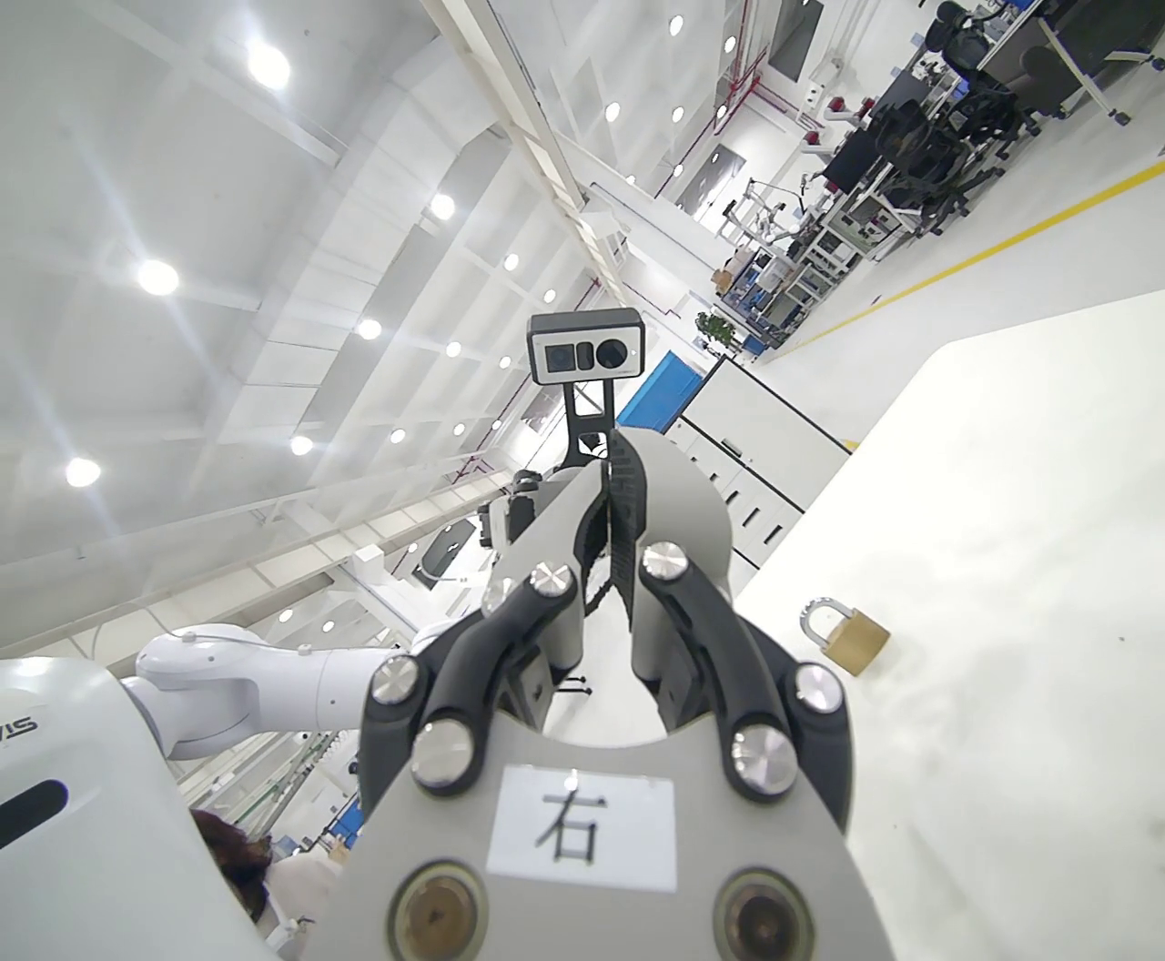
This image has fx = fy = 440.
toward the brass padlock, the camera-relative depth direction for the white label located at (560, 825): farther
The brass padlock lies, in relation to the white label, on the right side of it in the image.
